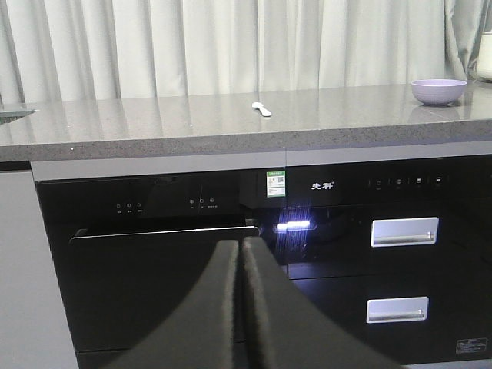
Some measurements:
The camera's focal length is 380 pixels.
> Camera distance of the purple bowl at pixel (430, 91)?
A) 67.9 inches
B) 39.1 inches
B
